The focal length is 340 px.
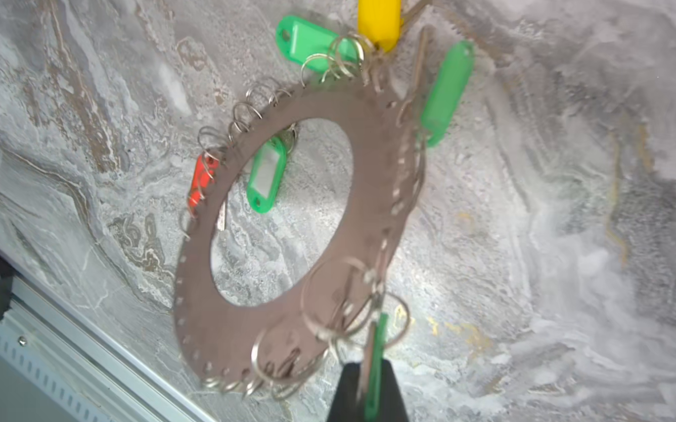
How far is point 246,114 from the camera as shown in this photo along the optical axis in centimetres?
21.0

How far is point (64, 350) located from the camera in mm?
363

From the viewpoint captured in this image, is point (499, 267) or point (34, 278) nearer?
point (499, 267)

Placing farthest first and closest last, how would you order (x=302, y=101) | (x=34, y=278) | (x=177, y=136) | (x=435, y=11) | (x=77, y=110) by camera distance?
1. (x=34, y=278)
2. (x=77, y=110)
3. (x=177, y=136)
4. (x=302, y=101)
5. (x=435, y=11)

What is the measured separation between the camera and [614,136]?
5.73 inches

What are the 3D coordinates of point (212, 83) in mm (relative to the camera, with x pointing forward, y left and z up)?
(213, 77, 74)

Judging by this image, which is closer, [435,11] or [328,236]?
[435,11]

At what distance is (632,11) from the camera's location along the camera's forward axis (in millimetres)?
129

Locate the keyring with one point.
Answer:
(215, 310)

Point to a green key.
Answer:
[380,336]

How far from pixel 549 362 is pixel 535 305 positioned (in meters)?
0.03

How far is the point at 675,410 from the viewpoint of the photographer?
17.4 cm

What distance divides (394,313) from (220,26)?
19.3cm

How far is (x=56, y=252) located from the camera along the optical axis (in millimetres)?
318

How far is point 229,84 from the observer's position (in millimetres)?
208

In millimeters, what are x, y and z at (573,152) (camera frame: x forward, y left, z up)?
(153, -114, 27)

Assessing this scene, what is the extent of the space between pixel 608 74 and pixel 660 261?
0.09 m

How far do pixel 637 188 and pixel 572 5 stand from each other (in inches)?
3.35

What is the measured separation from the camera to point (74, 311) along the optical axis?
13.30 inches
